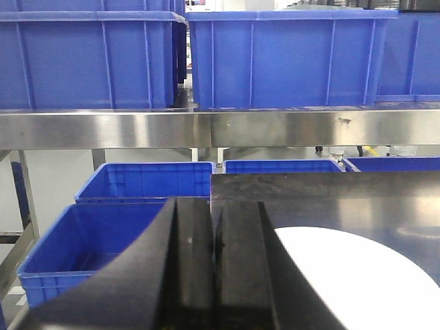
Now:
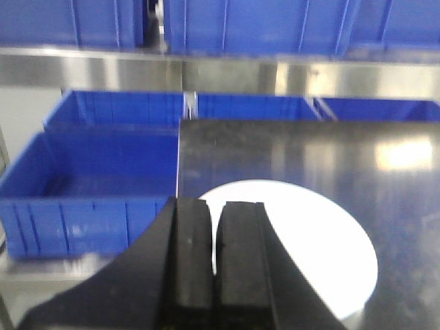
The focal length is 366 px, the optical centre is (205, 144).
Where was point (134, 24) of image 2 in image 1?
[164, 86]
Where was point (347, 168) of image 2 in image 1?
[394, 215]
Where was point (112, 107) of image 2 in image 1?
[141, 181]
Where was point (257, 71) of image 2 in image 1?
[285, 121]
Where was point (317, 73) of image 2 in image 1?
[348, 120]
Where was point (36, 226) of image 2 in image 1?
hidden
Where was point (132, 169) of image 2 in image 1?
hidden
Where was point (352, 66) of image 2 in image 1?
[383, 112]
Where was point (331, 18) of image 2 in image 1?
[356, 71]
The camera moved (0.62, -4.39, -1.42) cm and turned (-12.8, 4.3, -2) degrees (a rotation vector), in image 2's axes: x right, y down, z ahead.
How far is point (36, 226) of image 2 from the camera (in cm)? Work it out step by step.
In image 1: hidden, so can't triangulate
Depth ≈ 83.8 cm
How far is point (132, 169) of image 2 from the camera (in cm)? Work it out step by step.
In image 1: hidden, so can't triangulate
Depth ≈ 118.2 cm
